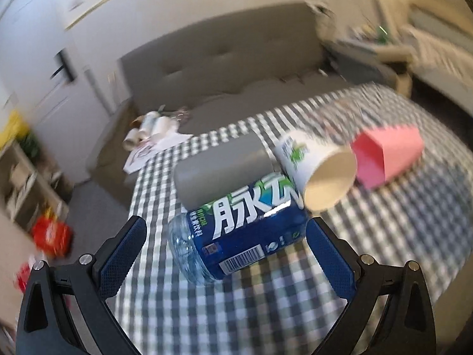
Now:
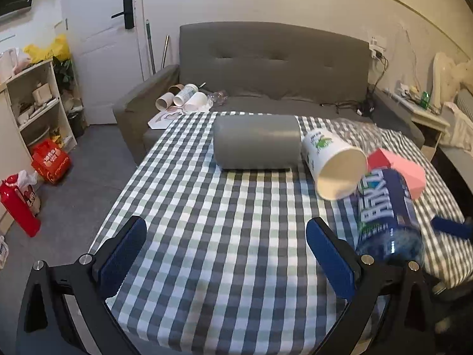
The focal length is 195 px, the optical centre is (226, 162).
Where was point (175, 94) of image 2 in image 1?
[138, 128]
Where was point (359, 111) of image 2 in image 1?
[323, 72]
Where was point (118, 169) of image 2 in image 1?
[116, 219]
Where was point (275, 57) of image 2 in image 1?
[221, 52]
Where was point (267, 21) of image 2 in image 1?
[200, 20]
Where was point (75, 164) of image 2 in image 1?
[75, 230]
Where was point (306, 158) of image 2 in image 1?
[284, 170]
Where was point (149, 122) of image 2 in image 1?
[125, 168]
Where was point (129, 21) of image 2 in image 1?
[69, 73]
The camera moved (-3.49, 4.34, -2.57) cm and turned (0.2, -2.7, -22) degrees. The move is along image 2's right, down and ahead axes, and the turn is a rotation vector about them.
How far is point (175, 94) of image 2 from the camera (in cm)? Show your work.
Same point in image 1: (138, 128)
Lens distortion: too large to triangulate
Depth ≈ 101.1 cm
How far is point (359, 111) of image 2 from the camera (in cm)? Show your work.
Same point in image 1: (323, 72)
Lens distortion: too large to triangulate
Depth ≈ 89.3 cm
